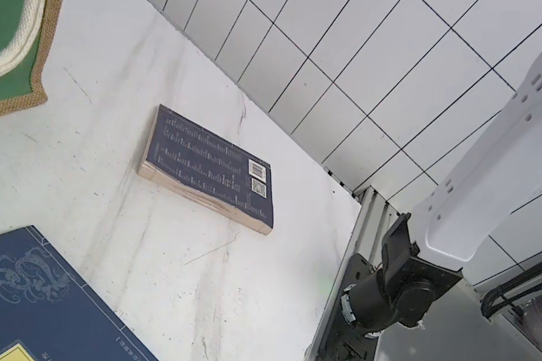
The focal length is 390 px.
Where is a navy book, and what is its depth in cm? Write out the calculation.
Location: (191, 161)
Endpoints: (149, 139), (272, 197)
Apparent span = √((272 - 149)² + (197 - 139)²) = 136 px
Actual span ≈ 18.4 cm
Depth = focal length · actual span / apparent span = 390 · 18.4 / 136 = 52.8 cm
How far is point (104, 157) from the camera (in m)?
0.45
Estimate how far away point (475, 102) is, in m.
0.61
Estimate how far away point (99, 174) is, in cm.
43.0
